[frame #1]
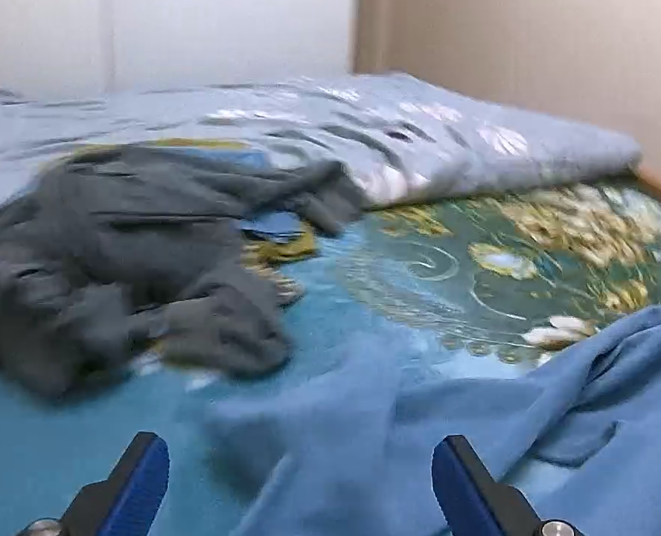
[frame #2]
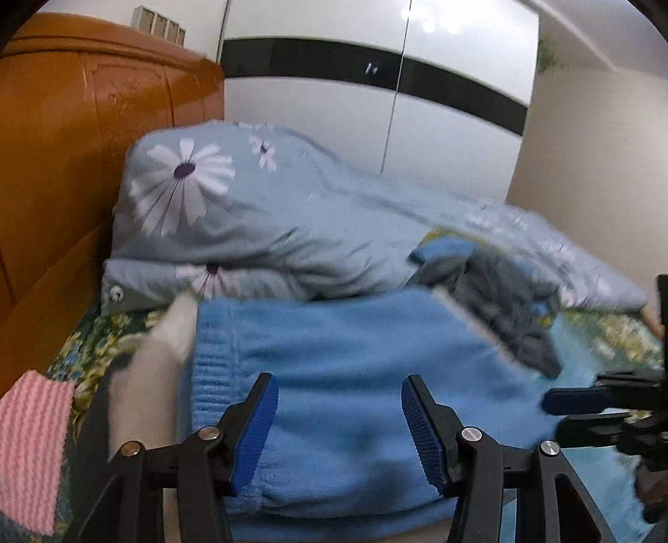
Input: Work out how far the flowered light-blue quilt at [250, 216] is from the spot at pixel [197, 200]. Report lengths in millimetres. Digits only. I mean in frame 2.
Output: 98
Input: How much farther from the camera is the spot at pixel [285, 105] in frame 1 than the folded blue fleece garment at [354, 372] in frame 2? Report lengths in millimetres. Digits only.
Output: 910
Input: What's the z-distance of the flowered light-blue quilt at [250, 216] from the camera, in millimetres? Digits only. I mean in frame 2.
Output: 460
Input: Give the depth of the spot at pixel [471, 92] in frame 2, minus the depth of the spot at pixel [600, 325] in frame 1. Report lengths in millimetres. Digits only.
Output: 1011
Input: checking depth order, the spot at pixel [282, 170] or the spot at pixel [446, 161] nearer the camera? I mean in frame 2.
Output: spot at pixel [282, 170]
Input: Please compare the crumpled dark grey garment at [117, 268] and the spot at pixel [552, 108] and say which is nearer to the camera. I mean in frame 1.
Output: crumpled dark grey garment at [117, 268]
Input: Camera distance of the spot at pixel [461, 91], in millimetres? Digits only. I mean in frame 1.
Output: 2754
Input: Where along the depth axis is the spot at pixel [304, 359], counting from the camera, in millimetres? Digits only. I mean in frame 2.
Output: 151
